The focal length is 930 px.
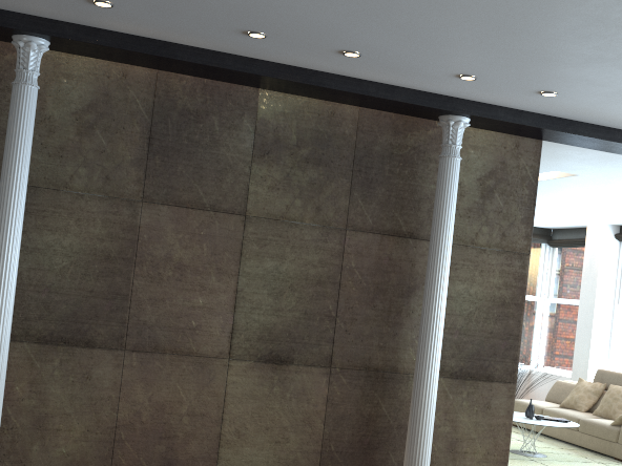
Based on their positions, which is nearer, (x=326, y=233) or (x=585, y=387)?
(x=326, y=233)

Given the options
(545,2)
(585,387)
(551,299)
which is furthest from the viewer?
(551,299)

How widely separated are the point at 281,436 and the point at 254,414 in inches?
10.0

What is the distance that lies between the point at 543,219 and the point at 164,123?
29.5 ft

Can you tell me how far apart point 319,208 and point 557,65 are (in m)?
2.01

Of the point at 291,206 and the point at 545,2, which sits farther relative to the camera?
the point at 291,206

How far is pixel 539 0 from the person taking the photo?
4.37m

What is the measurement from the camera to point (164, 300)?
20.7ft

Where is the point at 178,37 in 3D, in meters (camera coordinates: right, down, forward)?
(-0.82, -1.20, 5.79)

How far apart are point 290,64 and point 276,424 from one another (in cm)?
249

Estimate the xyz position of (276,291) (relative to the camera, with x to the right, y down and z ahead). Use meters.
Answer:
(-0.24, 0.41, 6.56)

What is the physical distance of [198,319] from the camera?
637 cm

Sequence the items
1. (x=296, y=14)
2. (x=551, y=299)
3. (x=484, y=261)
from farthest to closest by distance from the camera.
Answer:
(x=551, y=299) > (x=484, y=261) > (x=296, y=14)

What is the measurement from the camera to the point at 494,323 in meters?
7.10

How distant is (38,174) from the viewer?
6.07 metres

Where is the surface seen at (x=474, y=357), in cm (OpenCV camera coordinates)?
(124, 95, 704)

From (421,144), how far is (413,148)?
0.08 metres

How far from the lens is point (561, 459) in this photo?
32.8 feet

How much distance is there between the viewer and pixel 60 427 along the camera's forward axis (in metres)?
6.07

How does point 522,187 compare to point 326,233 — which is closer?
point 326,233

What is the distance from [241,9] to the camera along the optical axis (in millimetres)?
5065

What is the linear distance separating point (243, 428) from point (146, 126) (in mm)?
2181

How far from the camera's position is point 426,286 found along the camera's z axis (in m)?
6.68
